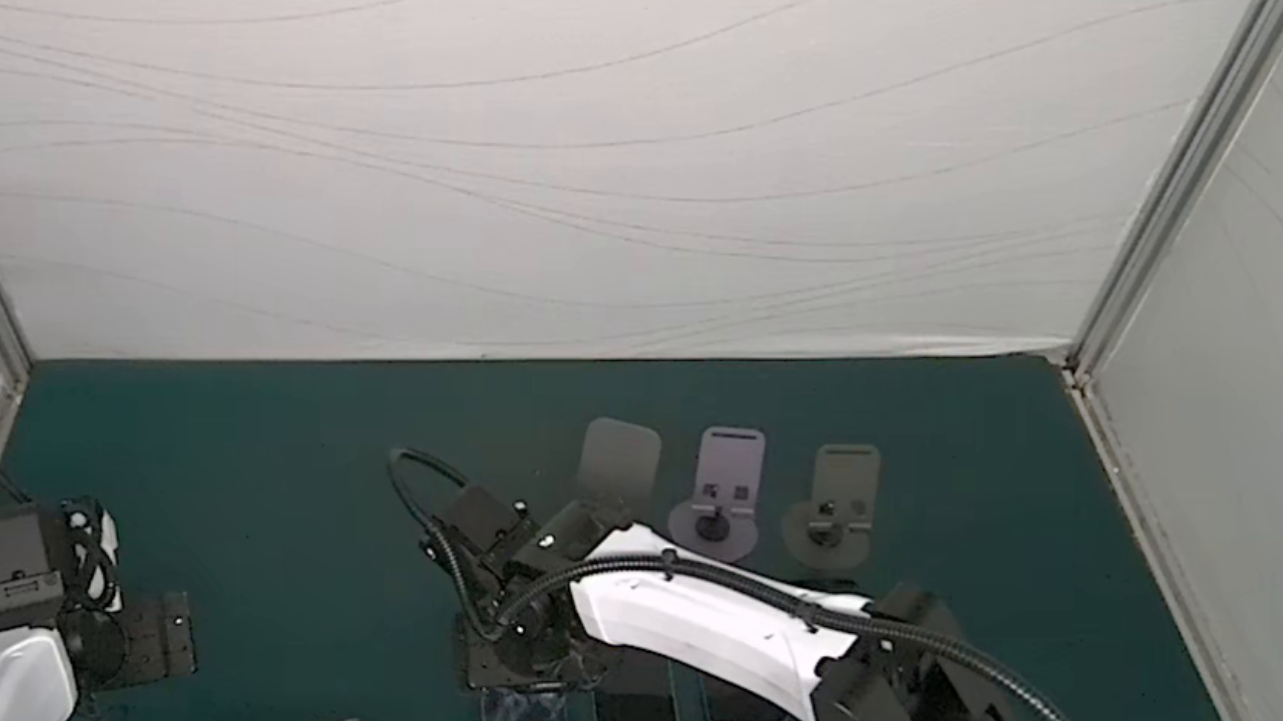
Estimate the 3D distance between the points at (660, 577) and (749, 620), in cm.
6.4
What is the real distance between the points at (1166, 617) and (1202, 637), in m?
0.074
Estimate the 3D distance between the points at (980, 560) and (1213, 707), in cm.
22.6
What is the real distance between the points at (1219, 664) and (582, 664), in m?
0.676
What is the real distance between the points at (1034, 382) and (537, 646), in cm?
80.6
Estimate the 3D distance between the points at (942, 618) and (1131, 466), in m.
0.790
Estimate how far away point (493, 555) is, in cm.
77.0
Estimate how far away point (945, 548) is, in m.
1.093
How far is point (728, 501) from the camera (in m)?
1.054
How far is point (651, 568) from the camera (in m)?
0.659
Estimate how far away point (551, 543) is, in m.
0.719
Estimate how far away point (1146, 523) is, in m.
1.173
